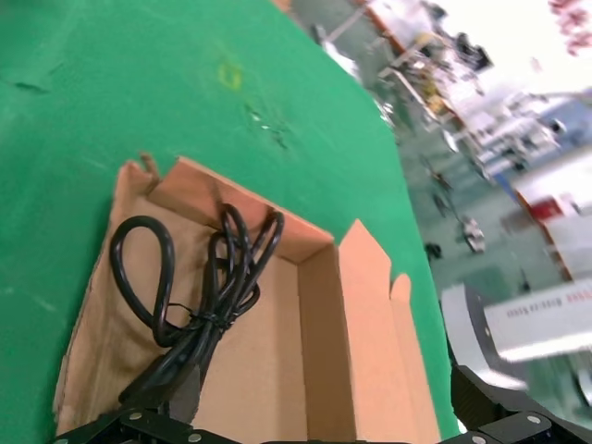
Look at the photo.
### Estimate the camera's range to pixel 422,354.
0.491 m

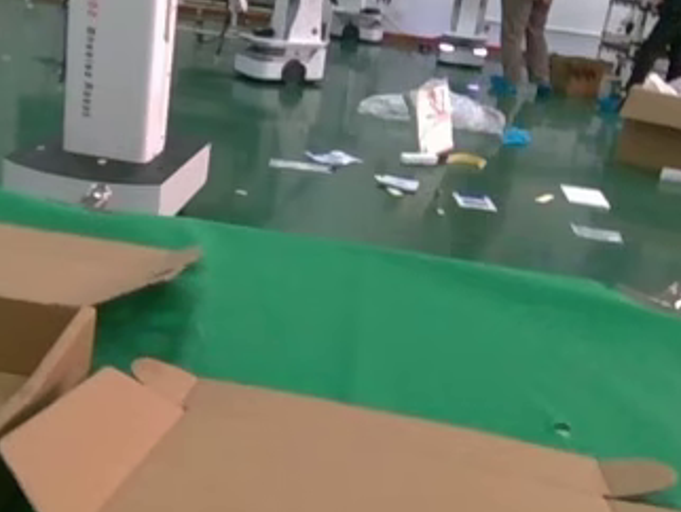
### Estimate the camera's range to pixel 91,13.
2.446 m

